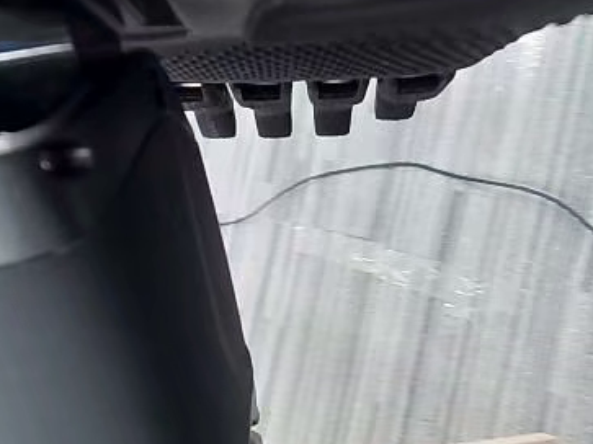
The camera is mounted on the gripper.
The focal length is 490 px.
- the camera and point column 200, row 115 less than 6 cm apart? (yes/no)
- No.
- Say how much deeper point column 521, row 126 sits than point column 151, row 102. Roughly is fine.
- Around 64 cm.
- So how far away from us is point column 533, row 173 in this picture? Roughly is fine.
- Around 68 cm.
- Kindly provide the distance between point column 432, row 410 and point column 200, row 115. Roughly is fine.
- Around 75 cm.
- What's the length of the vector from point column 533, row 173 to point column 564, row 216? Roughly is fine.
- Around 7 cm.
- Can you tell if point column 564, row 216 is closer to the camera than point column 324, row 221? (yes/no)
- Yes.
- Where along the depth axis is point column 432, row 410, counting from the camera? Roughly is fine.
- Around 76 cm.
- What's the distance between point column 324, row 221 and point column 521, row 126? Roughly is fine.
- Around 41 cm.
